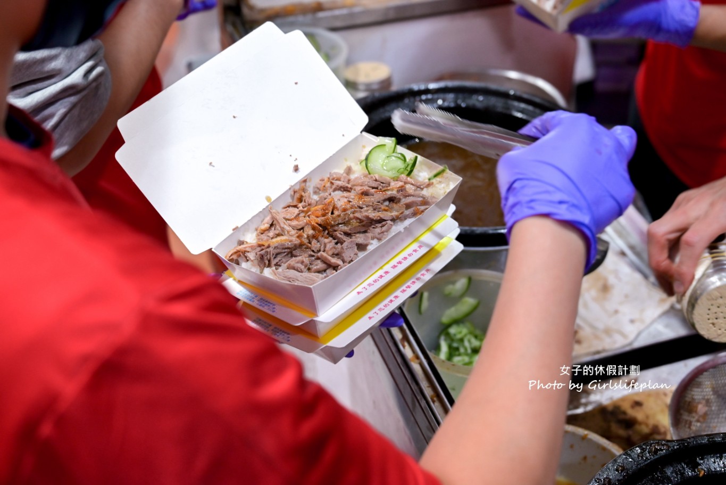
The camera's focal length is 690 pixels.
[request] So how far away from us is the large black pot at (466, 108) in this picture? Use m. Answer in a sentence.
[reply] Seen from the camera, the large black pot at (466, 108) lies at a depth of 0.838 metres.
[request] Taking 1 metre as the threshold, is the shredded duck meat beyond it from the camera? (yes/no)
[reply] no
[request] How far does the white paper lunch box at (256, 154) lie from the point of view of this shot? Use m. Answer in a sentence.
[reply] The depth at the white paper lunch box at (256, 154) is 0.611 metres.
